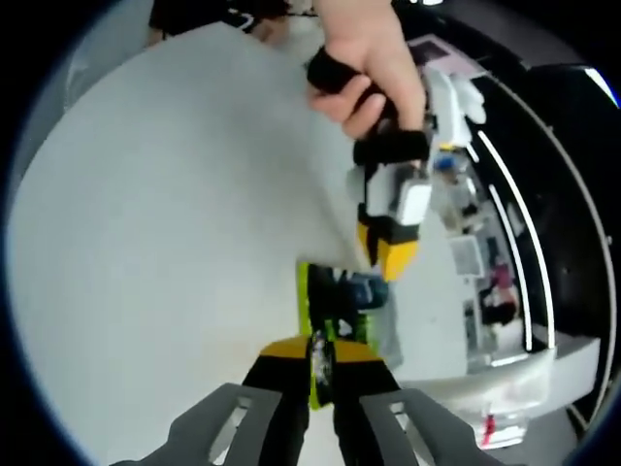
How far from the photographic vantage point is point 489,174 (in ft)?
9.96

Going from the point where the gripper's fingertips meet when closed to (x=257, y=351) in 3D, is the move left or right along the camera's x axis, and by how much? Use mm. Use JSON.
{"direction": "left", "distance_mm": 52}

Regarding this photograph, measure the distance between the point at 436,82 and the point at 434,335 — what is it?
42.8cm

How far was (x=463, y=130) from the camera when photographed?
116mm

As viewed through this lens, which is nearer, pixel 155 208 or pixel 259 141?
pixel 155 208

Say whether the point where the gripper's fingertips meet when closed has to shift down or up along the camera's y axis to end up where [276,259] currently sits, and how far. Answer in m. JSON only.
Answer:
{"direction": "up", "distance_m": 0.043}

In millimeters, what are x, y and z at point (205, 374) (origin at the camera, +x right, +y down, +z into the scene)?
(-65, 72, 83)

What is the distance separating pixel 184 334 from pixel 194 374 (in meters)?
0.02

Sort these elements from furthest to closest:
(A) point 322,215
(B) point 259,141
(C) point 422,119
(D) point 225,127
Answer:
(A) point 322,215 > (B) point 259,141 > (D) point 225,127 > (C) point 422,119

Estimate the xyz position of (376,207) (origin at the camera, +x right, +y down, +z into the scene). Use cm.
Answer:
(3.9, -2.6, 14.3)

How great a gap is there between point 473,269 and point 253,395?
1.86 meters

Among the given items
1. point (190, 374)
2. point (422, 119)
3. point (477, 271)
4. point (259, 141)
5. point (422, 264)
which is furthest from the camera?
point (477, 271)

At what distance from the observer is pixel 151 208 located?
0.287 ft

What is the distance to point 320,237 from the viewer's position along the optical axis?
0.19 meters

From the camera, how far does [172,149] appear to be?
0.10 meters

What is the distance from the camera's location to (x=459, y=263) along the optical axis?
148.6 centimetres

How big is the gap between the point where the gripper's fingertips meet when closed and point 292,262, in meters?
0.06

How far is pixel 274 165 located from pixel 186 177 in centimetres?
8.2

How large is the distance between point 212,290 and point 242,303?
0.02 meters

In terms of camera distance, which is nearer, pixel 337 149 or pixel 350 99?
pixel 350 99

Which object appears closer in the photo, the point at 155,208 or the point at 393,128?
the point at 155,208

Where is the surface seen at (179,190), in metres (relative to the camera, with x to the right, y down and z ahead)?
(-0.090, -0.033, 0.103)

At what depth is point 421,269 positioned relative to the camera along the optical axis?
0.39 metres

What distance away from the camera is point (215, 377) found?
0.283 feet

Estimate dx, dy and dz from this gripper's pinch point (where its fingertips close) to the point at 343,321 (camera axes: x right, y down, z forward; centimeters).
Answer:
(0.7, 1.4, 4.4)

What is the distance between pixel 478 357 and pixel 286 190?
2.28 m

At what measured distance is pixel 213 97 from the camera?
0.455ft
